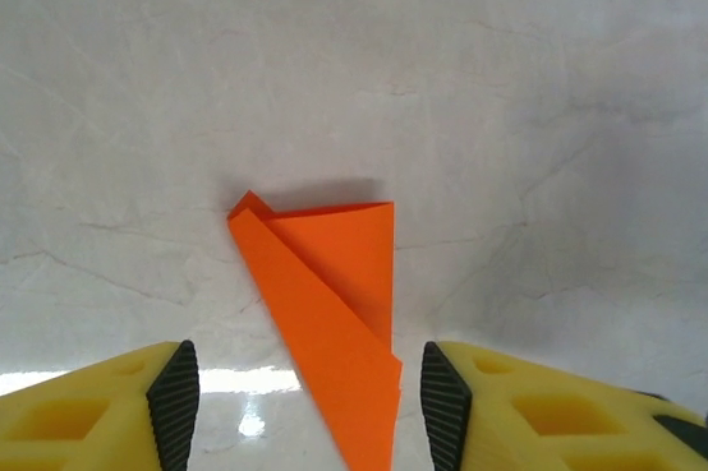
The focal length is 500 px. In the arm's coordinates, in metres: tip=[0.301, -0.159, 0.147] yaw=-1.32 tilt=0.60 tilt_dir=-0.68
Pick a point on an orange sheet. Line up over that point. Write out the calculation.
Orange sheet: pixel (321, 262)
Going straight down, the gripper lands at: (153, 234)
Gap right in the picture ~ 0.072 m
Gap up in the picture ~ -0.018 m
Picture right, in the arm's axes = (cos(yaw), sin(yaw)) = (cos(-1.32), sin(-1.32)) = (0.248, -0.969)
Picture up, in the arm's axes = (-sin(yaw), cos(yaw)) = (0.969, 0.248)
Move = gap right * picture right + gap up * picture up = 0.072 * (0.248, -0.969) + (-0.018) * (0.969, 0.248) = (0.000, -0.074) m
New position = tip + move = (0.301, -0.159) + (0.000, -0.074) = (0.301, -0.233) m
Length of the move = sqrt(0.000**2 + (-0.074)**2) = 0.074 m
Lined up before moving (within 0.02 m)? 0.074 >= 0.02, so no
